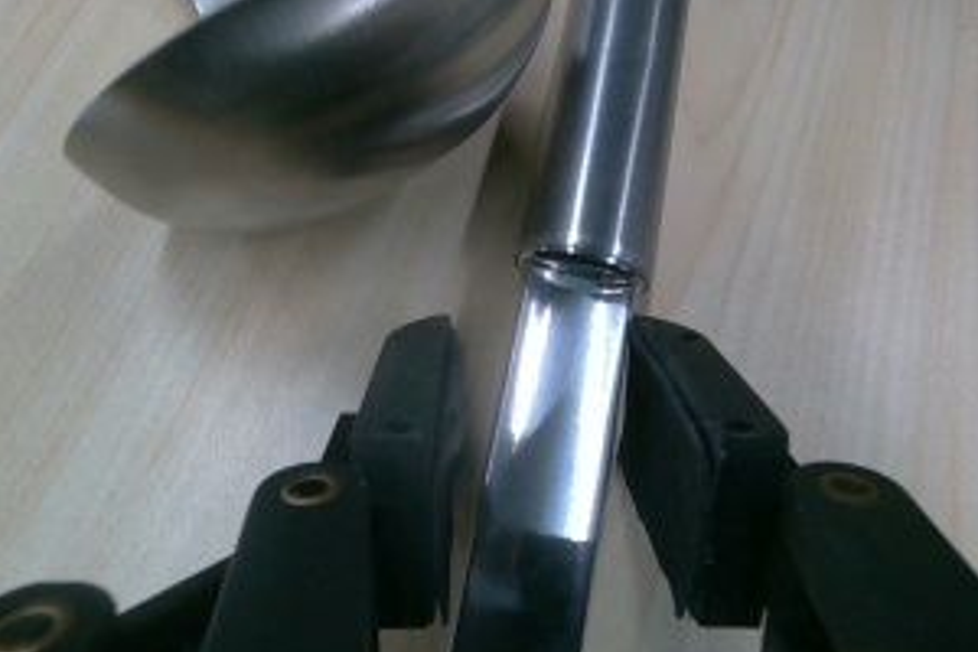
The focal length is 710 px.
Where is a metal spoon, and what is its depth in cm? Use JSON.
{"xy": [340, 70], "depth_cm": 7.3}
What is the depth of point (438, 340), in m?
0.090
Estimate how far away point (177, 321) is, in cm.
11.2
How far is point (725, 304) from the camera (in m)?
0.123
